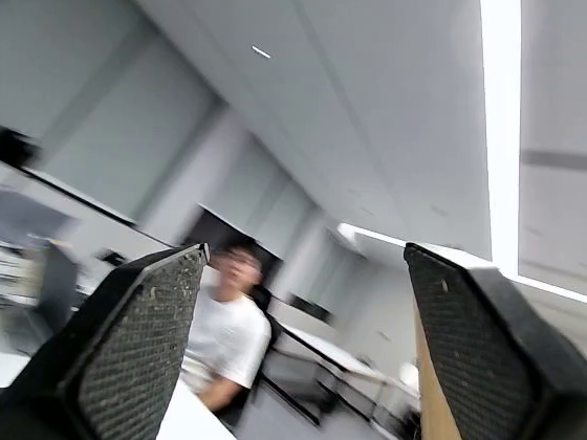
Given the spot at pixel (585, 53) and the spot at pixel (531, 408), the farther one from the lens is the spot at pixel (585, 53).
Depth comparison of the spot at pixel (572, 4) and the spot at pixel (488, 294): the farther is the spot at pixel (572, 4).
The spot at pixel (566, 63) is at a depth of 1487 mm.
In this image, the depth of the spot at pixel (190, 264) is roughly 90 mm.
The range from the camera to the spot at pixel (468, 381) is 64 mm.
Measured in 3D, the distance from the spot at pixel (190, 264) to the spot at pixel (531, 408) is 80 mm.
